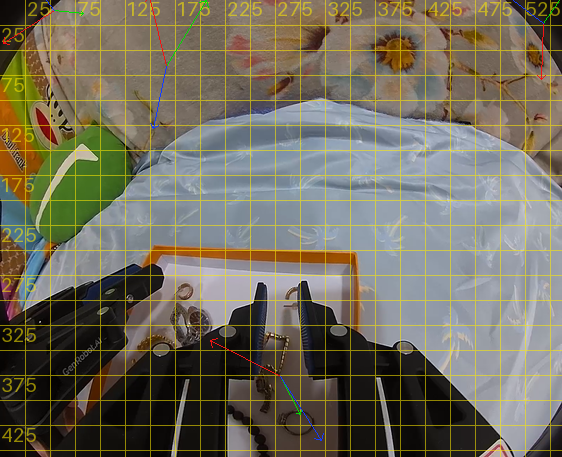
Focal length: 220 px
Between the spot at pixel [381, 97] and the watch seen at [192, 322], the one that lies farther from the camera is the spot at pixel [381, 97].
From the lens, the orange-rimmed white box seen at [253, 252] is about 0.18 meters away.
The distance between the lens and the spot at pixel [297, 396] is 0.12 meters.
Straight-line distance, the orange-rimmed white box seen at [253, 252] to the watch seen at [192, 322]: 0.08 meters.
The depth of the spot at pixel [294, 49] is 0.24 meters.
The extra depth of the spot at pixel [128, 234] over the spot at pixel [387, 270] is 0.11 meters.
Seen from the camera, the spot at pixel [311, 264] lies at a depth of 0.18 meters.
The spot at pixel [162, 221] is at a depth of 0.29 meters.
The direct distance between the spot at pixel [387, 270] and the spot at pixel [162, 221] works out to 0.30 meters.
